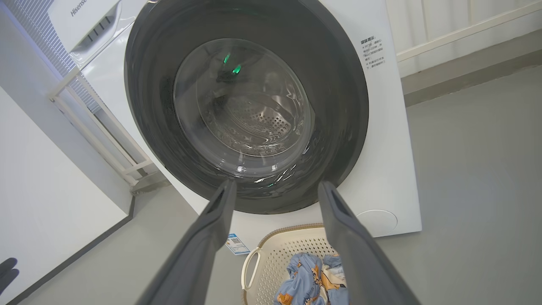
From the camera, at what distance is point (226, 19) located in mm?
307

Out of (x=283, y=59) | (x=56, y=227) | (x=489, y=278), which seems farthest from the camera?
(x=56, y=227)

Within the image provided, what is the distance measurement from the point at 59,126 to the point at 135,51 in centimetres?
144.6

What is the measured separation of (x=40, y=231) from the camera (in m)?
1.27

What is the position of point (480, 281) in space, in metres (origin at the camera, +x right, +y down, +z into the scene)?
(0.415, 0.252, 0.379)

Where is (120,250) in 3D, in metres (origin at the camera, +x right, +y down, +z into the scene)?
(-0.847, 0.550, 1.152)

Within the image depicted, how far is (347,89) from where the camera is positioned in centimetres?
30.9

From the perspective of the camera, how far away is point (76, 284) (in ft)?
3.51

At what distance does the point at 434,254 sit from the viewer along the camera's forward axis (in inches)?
18.14

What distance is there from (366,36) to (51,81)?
188.4 centimetres

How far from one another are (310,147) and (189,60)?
0.28 m

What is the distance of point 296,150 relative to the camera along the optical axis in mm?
453

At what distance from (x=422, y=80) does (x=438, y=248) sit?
35.86 inches

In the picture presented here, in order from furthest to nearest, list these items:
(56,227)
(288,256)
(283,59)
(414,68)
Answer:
(56,227) > (414,68) > (288,256) > (283,59)

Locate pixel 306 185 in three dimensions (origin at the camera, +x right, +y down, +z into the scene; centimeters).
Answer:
(7.7, 6.8, 43.4)

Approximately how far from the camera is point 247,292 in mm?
456

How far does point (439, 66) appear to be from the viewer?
3.493ft

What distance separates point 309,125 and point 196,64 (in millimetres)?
249

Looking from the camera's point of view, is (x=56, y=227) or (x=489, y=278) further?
(x=56, y=227)

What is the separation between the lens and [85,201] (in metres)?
1.30

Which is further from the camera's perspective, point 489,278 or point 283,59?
point 489,278

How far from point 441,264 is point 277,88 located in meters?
0.52
